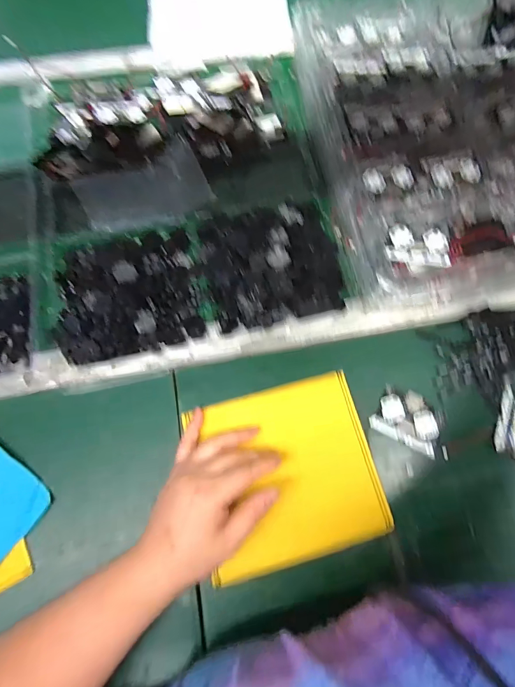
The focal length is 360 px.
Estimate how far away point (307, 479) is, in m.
0.337
